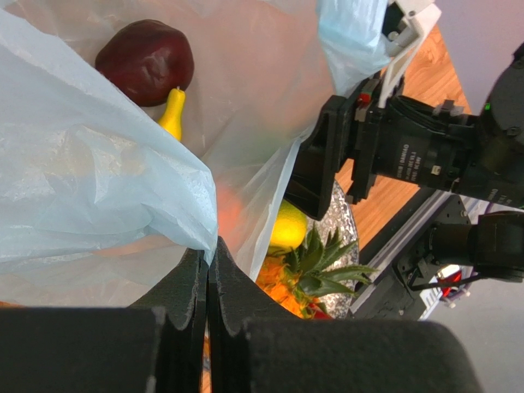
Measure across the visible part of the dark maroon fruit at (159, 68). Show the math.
Real size ≈ 7.3 cm
Opposite edges: (118, 32), (183, 89)
Apparent size = √((183 - 118)² + (89 - 32)²) = 86 px
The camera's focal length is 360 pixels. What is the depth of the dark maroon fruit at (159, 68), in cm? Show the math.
Distance from the camera = focal length × real size / apparent size = 360 × 7.3 / 86 = 30.6 cm
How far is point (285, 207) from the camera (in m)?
0.344
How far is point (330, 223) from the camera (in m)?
0.437
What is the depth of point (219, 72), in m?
0.369
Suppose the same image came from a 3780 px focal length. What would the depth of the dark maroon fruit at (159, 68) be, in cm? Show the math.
Distance from the camera = focal length × real size / apparent size = 3780 × 7.3 / 86 = 320.9 cm
